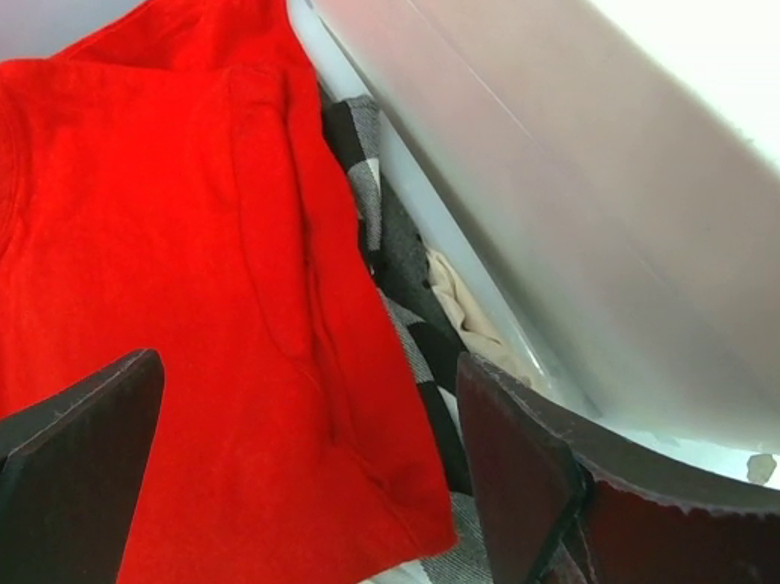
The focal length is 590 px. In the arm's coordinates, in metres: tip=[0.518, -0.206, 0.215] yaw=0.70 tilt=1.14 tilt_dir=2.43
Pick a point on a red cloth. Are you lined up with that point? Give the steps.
Red cloth: at (130, 192)
Where the gripper would land if it went straight down: (372, 381)
Gap right in the image ~ -0.131 m
Gap up in the image ~ 0.099 m
Image right, in the arm's axes = (cos(yaw), sin(yaw)) = (cos(0.70), sin(0.70)) = (0.765, 0.644)
Image up, in the arm's axes = (-sin(yaw), cos(yaw)) = (-0.644, 0.765)
Move = gap right * image right + gap up * image up = -0.131 * (0.765, 0.644) + 0.099 * (-0.644, 0.765) = (-0.164, -0.009) m
Target = tip + move = (0.518, -0.206) + (-0.164, -0.009) = (0.354, -0.215) m
Length of the move = sqrt((-0.164)**2 + (-0.009)**2) = 0.164 m
Lined up (within 0.02 m)? 0.164 >= 0.02, so no
